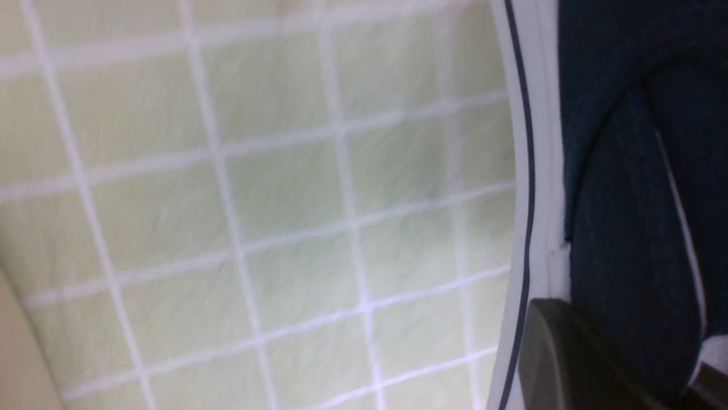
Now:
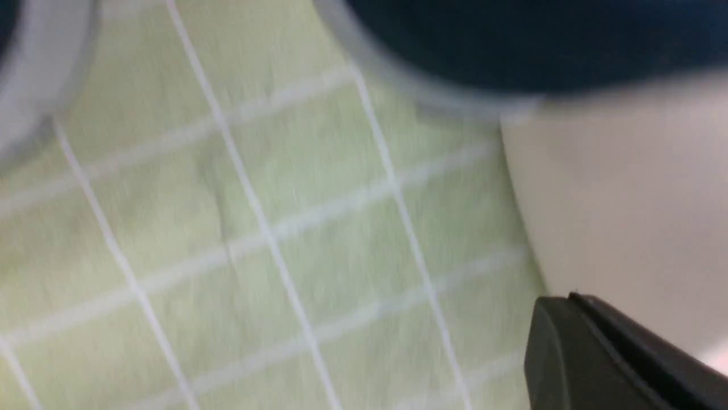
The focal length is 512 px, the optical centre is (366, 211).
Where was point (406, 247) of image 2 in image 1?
[425, 72]
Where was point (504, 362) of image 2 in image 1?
[485, 194]
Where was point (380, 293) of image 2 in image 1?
[395, 109]
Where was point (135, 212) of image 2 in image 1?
out of view
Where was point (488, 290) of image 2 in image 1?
[484, 127]
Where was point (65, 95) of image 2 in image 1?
out of view
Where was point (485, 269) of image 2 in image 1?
[484, 107]
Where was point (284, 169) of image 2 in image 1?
out of view
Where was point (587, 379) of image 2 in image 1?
on the gripper
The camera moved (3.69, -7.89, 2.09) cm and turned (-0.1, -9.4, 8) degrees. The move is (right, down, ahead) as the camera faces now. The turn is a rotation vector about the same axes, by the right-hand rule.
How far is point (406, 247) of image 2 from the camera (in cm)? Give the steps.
Match in image 1: (425, 72)
Lens distortion: small
Corrected for the turn = (425, 72) rotated by (0.1, 9.4, -8) degrees = (491, 54)
Disparity in y = 54 - 247 = -193 px
Pixels from centre = 54 - 211 = -157 px
Depth = (focal length · move down - pixels from centre · move ahead) / disparity = (512 · (-7.89) - (-157) · 2.09) / (-193) = (-4039.68 - (-328.13)) / (-193) = -3711.55 / (-193) = 19.2 cm
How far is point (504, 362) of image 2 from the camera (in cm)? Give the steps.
Match in image 1: (485, 194)
Lens distortion: small
Corrected for the turn = (485, 194) rotated by (0.1, 9.4, -8) degrees = (574, 169)
Disparity in y = 169 - 362 = -193 px
Pixels from centre = 169 - 211 = -42 px
Depth = (focal length · move down - pixels from centre · move ahead) / disparity = (512 · (-7.89) - (-42) · 2.09) / (-193) = (-4039.68 - (-87.78)) / (-193) = -3951.9 / (-193) = 20.5 cm
